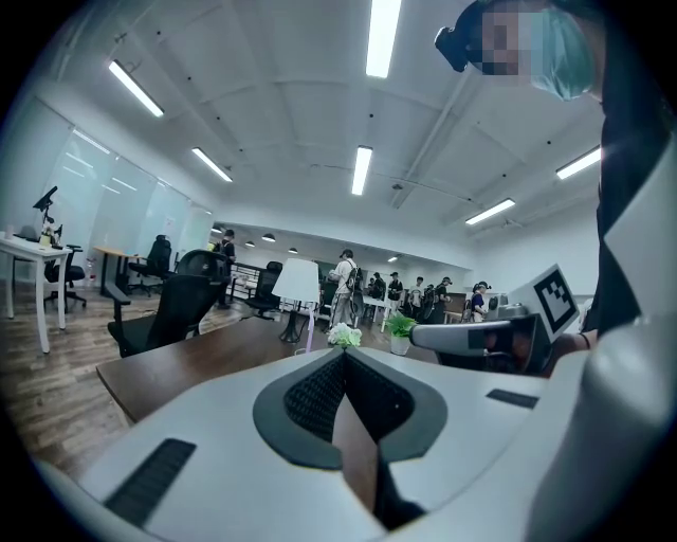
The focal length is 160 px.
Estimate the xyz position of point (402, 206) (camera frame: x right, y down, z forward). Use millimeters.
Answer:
(1718, -1783, 4177)

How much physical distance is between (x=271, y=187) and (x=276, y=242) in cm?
184.2

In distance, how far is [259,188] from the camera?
417.3 centimetres

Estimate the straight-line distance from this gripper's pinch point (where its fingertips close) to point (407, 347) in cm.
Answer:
77.3

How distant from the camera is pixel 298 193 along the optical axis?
4148 mm

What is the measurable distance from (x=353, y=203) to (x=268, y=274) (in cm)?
285.7

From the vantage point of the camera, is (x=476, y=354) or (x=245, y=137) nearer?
(x=476, y=354)

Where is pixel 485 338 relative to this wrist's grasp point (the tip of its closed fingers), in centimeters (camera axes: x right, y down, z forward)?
(12.9, 1.2, 0.6)

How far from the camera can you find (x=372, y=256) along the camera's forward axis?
5.128 meters

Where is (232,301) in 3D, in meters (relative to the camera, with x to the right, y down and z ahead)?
(-2.821, 0.803, 3.637)

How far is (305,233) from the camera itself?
161.18 inches

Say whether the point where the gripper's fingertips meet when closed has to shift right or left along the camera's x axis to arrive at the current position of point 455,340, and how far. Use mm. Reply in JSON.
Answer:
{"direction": "right", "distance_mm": 105}

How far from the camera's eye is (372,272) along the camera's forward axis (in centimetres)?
507.8

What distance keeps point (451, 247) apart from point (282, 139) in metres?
5.101

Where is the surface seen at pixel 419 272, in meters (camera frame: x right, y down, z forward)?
(2.580, 0.080, 4.991)

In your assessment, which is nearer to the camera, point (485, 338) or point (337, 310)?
point (485, 338)

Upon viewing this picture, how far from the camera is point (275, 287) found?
661mm

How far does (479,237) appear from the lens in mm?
3909

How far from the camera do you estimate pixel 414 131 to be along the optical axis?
202.7 centimetres

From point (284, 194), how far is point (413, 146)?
11.302ft

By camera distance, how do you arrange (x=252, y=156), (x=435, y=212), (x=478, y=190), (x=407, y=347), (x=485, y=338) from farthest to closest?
(x=435, y=212)
(x=252, y=156)
(x=478, y=190)
(x=407, y=347)
(x=485, y=338)

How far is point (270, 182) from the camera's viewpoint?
417.5cm

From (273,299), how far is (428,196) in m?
4.198

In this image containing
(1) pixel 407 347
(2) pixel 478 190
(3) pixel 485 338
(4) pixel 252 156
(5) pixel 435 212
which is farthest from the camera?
(5) pixel 435 212

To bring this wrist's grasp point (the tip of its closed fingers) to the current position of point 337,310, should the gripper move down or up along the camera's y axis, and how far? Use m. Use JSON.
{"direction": "down", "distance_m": 0.648}

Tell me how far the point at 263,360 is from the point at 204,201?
5.268 metres

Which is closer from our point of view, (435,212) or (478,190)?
(478,190)
